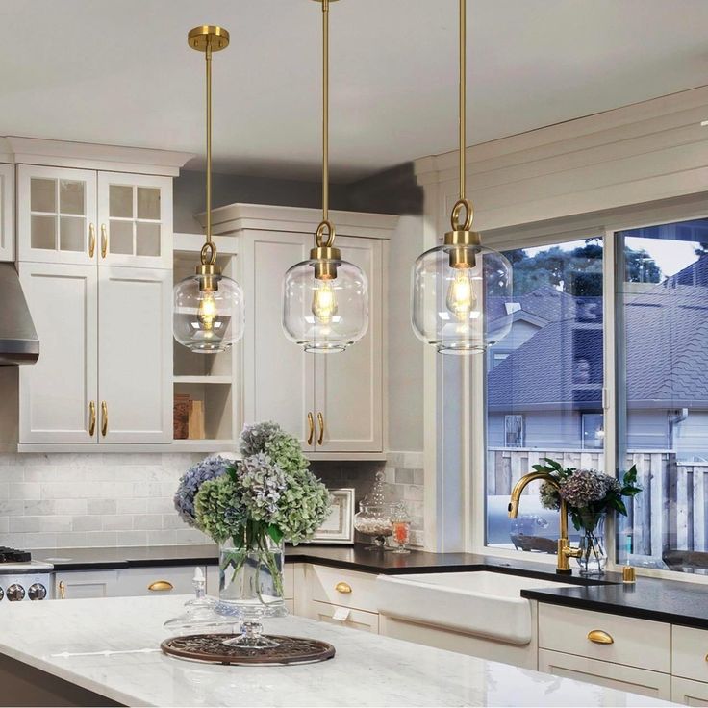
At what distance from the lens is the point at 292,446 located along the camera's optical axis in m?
2.66

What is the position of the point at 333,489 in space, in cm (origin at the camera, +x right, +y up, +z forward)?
(-10, -67, 563)

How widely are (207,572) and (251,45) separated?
7.57 feet

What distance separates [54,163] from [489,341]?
314 centimetres

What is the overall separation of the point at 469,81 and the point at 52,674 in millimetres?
2466

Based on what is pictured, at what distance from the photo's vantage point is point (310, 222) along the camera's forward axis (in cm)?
541

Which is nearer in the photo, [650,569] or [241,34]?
[241,34]

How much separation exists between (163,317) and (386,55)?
1.84 m

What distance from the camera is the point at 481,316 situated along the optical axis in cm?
230

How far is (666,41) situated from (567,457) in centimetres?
184

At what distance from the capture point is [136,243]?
508cm

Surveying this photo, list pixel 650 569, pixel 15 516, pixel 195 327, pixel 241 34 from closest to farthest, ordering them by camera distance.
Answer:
pixel 195 327
pixel 241 34
pixel 650 569
pixel 15 516

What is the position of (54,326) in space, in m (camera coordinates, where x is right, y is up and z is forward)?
(-1.29, 0.12, 4.89)

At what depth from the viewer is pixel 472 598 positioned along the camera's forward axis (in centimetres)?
407

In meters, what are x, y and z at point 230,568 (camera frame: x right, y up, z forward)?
(-0.29, -0.50, 2.68)

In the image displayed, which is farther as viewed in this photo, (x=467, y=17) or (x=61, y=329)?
(x=61, y=329)

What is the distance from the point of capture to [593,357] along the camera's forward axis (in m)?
4.70

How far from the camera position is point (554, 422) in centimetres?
487

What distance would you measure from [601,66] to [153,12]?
1.51m

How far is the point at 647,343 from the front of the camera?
14.6 ft

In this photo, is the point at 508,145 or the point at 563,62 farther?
the point at 508,145

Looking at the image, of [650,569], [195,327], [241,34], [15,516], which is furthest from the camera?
[15,516]

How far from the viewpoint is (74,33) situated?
3576 millimetres
